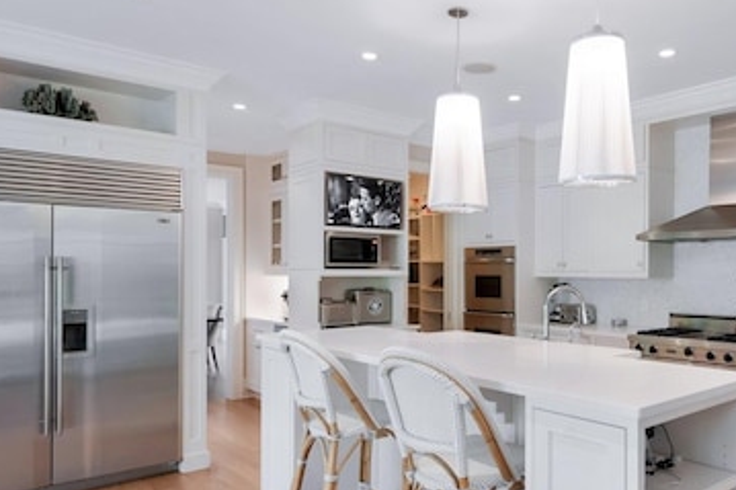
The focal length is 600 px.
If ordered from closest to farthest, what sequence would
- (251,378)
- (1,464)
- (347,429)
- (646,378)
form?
(646,378) < (347,429) < (1,464) < (251,378)

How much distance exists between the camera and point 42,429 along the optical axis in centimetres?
384

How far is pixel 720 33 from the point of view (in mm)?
3114

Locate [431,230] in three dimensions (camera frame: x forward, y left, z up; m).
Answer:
(6.50, -0.71, 0.14)

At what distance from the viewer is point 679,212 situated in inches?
178

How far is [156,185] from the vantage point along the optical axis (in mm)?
4285

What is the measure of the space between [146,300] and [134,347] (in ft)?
1.00

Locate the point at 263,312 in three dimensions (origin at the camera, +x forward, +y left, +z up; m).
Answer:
(6.74, 1.06, -0.75)

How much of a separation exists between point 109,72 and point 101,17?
61cm

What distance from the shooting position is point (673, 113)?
4228 mm

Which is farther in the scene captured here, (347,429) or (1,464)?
(1,464)

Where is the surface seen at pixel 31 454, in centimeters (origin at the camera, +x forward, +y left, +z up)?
(381, 188, -122)

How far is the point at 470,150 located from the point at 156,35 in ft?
6.65

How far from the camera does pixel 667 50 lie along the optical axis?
340 centimetres

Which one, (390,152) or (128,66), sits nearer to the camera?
(128,66)

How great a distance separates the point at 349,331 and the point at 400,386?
1.38m

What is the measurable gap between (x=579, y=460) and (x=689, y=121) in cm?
374

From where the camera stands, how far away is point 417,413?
1809 mm

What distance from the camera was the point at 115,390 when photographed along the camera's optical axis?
4056mm

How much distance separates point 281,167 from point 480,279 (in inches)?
98.5

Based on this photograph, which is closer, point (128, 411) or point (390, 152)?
point (128, 411)

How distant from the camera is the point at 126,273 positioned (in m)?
4.13

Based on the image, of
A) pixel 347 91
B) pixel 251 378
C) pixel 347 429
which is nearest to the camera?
pixel 347 429
